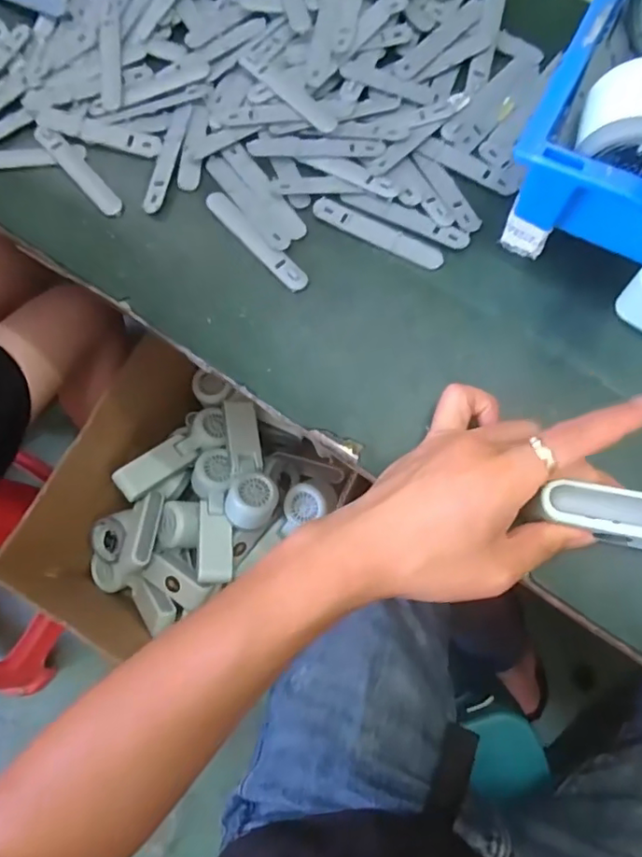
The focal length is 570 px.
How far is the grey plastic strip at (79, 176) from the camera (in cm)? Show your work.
Opposite edges: (38, 126), (120, 215)
Actual size: about 8.8 cm
Apparent size = sqrt((120 - 38)^2 + (215 - 126)^2) = 121 px
Depth = focal length * actual size / apparent size = 570 * 8.8 / 121 = 41.5 cm
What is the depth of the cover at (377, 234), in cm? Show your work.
Opposite edges: (313, 204), (442, 264)
Actual size: about 9.7 cm
Apparent size = sqrt((442 - 313)^2 + (264 - 204)^2) = 142 px
Depth = focal length * actual size / apparent size = 570 * 9.7 / 142 = 38.9 cm
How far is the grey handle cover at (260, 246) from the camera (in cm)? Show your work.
Opposite edges: (209, 195), (304, 289)
Actual size: about 9.2 cm
Apparent size = sqrt((304 - 209)^2 + (289 - 195)^2) = 134 px
Depth = focal length * actual size / apparent size = 570 * 9.2 / 134 = 39.1 cm
